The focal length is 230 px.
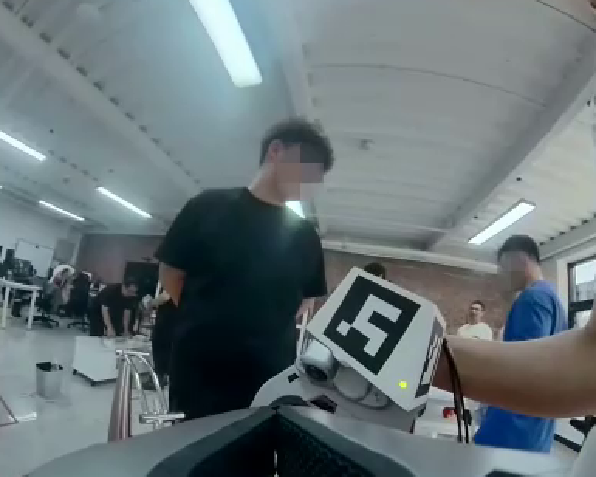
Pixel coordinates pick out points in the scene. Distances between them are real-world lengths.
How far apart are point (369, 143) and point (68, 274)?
18.083ft

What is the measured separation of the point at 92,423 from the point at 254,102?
10.407 feet

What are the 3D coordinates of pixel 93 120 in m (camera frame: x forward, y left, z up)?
(2.192, 2.388, 1.581)

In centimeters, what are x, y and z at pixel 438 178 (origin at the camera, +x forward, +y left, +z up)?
(265.2, -166.7, 75.5)

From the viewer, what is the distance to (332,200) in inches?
143.41

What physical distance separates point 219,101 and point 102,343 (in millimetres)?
2872

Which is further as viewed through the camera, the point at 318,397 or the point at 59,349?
the point at 59,349

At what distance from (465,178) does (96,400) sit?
4592mm

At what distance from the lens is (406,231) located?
404.9 cm

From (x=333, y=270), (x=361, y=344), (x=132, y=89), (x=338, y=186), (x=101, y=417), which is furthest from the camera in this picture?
(x=333, y=270)

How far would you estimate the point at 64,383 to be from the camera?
1.42 m

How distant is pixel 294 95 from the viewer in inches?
70.46

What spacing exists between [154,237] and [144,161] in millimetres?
2134

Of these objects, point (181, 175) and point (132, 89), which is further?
point (181, 175)

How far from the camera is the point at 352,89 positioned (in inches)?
73.24

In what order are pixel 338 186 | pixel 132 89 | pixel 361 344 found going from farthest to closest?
1. pixel 338 186
2. pixel 132 89
3. pixel 361 344

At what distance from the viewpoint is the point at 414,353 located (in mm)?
126

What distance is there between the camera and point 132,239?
4655 millimetres

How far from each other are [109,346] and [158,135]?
101.76 inches

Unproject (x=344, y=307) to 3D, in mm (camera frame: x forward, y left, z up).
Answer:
(166, -35, -50)

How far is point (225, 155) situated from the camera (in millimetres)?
2954

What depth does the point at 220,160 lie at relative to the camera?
3.04 m
